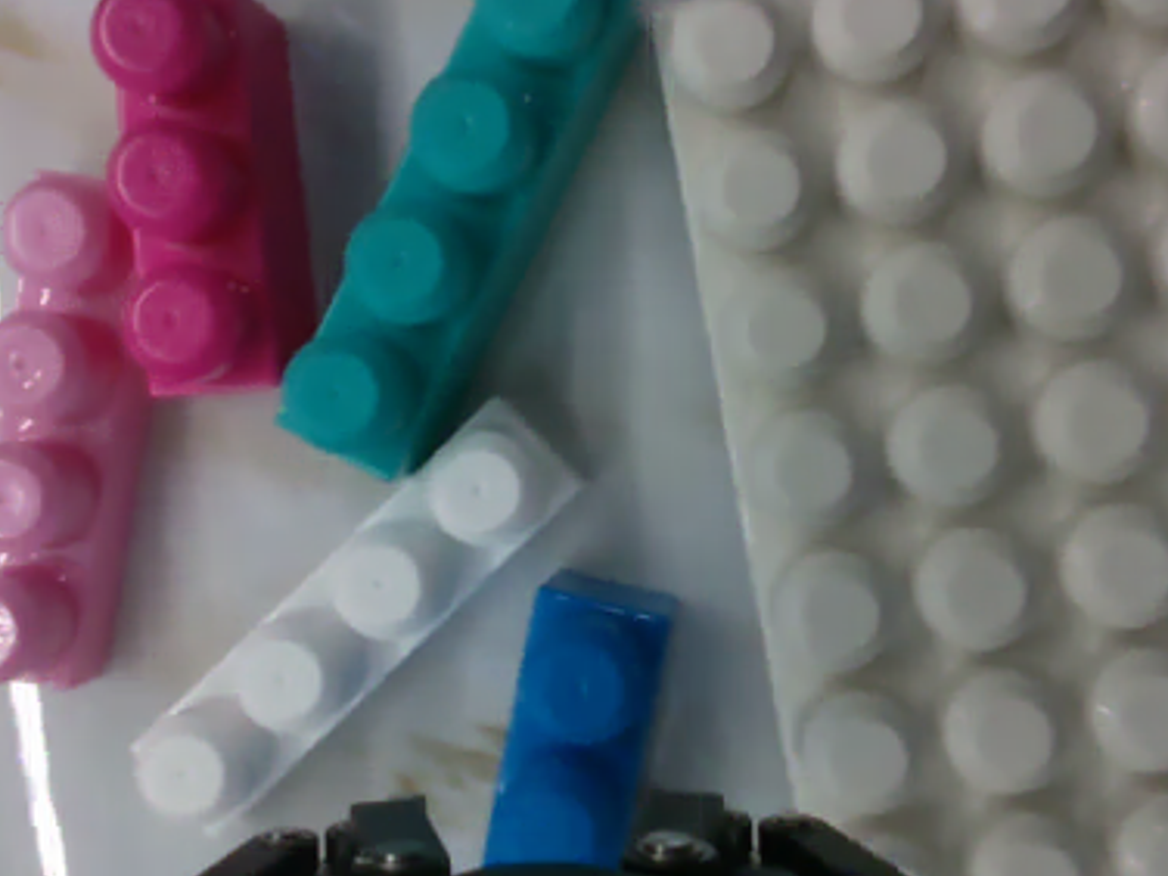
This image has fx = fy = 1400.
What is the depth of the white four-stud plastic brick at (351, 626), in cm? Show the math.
True span ≈ 3.1 cm
Endpoints: (305, 578), (393, 670)
Span in pixels = √((393 − 305)² + (670 − 578)²) = 127 px
Distance = focal length × true span ÷ span in pixels = 1400 × 3.1 ÷ 127 = 34.2 cm
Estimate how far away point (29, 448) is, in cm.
33.1
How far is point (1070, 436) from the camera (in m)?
0.30
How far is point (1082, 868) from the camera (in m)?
0.31
